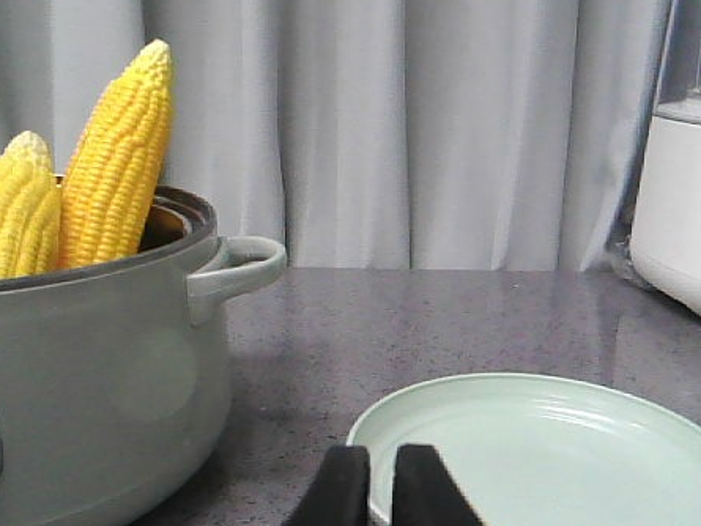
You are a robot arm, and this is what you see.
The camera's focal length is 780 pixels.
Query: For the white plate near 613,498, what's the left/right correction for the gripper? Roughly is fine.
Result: Best guess: 12 centimetres right.
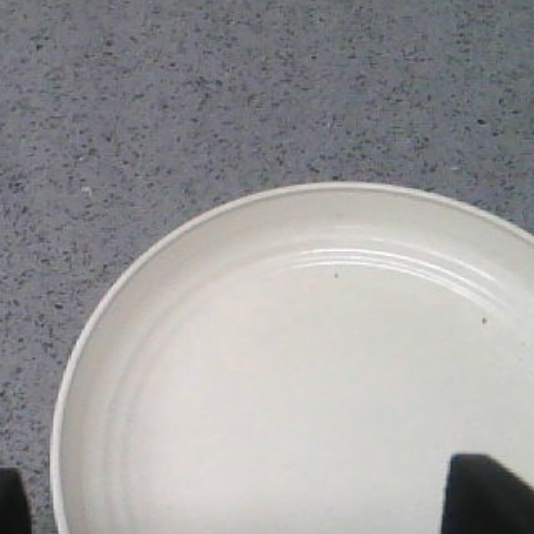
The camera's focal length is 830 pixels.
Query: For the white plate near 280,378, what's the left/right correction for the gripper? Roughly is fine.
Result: Best guess: 2 centimetres right.
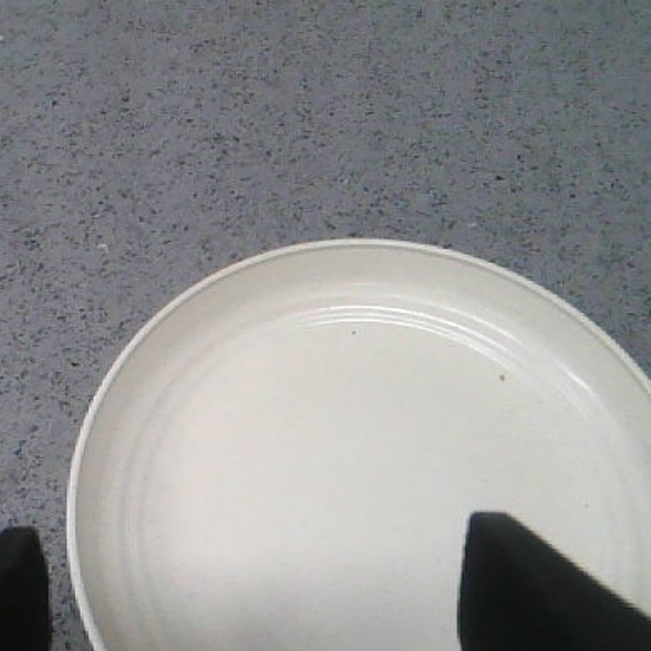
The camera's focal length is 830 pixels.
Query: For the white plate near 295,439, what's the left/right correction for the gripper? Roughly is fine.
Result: Best guess: 2 centimetres right.
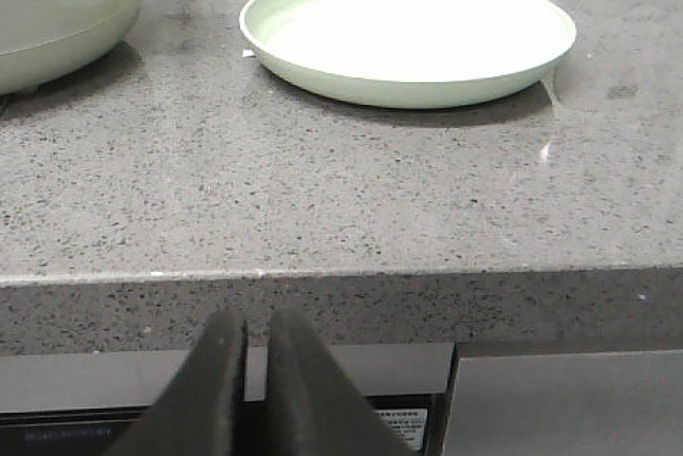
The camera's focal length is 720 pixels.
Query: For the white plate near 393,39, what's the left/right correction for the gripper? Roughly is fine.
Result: Best guess: 9 centimetres right.
